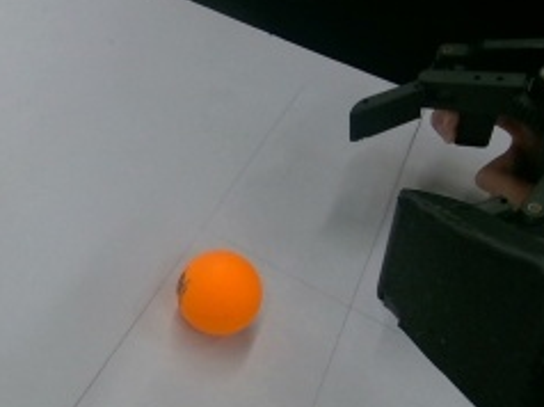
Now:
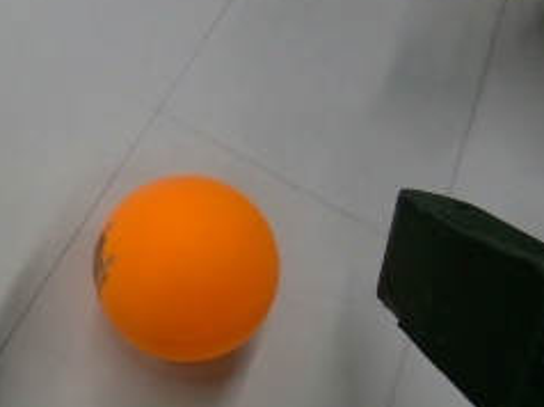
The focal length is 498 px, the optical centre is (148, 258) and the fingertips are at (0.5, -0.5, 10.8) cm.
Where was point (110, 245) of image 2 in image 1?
[188, 275]
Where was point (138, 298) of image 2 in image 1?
[200, 296]
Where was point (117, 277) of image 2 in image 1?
[191, 289]
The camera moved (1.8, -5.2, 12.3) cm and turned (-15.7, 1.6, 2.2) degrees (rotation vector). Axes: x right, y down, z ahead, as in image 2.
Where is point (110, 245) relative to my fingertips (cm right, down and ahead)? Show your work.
In image 1: (188, 275)
Lens distortion: small
Corrected for the turn = (188, 275) rotated by (15.7, -1.6, -2.2) degrees = (173, 135)
Disparity in y = 135 - 245 = -110 px
Pixels from centre = 135 - 258 = -123 px
Depth = (focal length · move down - pixels from centre · move ahead) / disparity = (498 · (-5.2) - (-123) · 12.3) / (-110) = (-2589.6 - (-1512.9)) / (-110) = -1076.7 / (-110) = 9.8 cm
Right of the camera = (x - centre x) · depth / focal length = (110 - 148) · 9.8 / 498 = -0.7 cm
Down from the camera = (y - centre y) · depth / focal length = (245 - 258) · 9.8 / 498 = -0.3 cm
Offset = (right, down, depth) - fingertips = (-0.7, -0.3, 9.8) - (0.5, -0.5, 10.8) = (-1.2, 0.2, -1.0) cm
Between the fingers? yes
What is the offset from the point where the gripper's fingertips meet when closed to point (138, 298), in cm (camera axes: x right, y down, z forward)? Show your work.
In image 1: (200, 296)
Lens distortion: small
Corrected for the turn = (200, 296) rotated by (15.7, -1.6, -2.2) degrees = (185, 156)
Disparity in y = 156 - 298 = -142 px
Pixels from centre = 156 - 258 = -102 px
Depth = (focal length · move down - pixels from centre · move ahead) / disparity = (498 · (-5.2) - (-102) · 12.3) / (-142) = (-2589.6 - (-1254.6)) / (-142) = -1335 / (-142) = 9.4 cm
Right of the camera = (x - centre x) · depth / focal length = (138 - 148) · 9.4 / 498 = -0.2 cm
Down from the camera = (y - centre y) · depth / focal length = (298 - 258) · 9.4 / 498 = 0.8 cm
Offset = (right, down, depth) - fingertips = (-0.2, 0.8, 9.4) - (0.5, -0.5, 10.8) = (-0.7, 1.3, -1.4) cm
Between the fingers? yes
